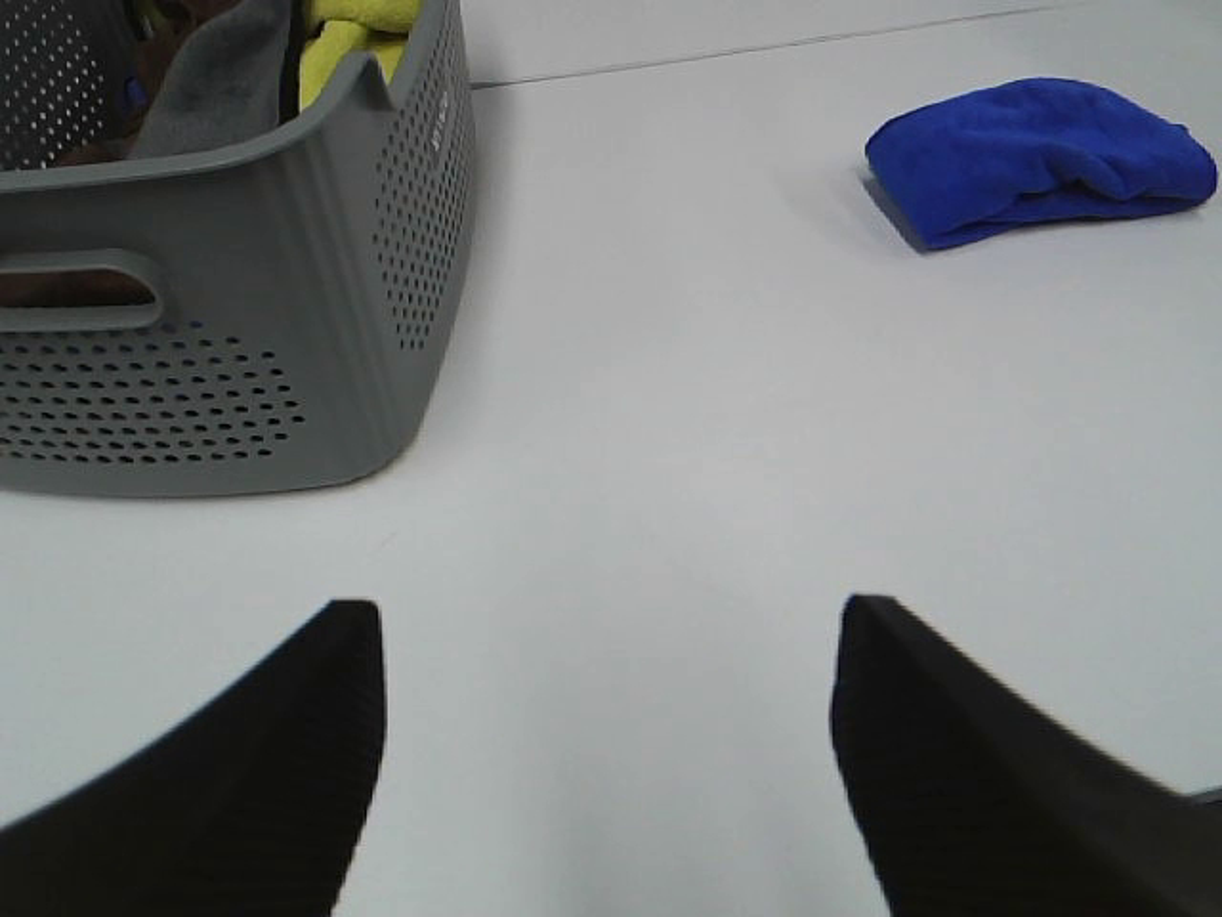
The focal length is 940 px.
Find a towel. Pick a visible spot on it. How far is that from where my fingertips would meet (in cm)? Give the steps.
Where the fingertips would meet: pixel (606, 664), depth ≈ 12.1 cm
Towel: pixel (982, 163), depth ≈ 52.9 cm
Ahead = object depth - fingertip depth = 52.9 - 12.1 = 40.8 cm
Right of the fingertips ≈ 20.9 cm
Down from the fingertips ≈ -17.3 cm
Straight-line distance = sqrt(ahead^2 + right^2 + down^2) = sqrt(40.8^2 + 20.9^2 + (-17.3)^2) = 49.0 cm
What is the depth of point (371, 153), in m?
0.381
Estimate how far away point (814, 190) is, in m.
0.601
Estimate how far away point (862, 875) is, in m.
0.334
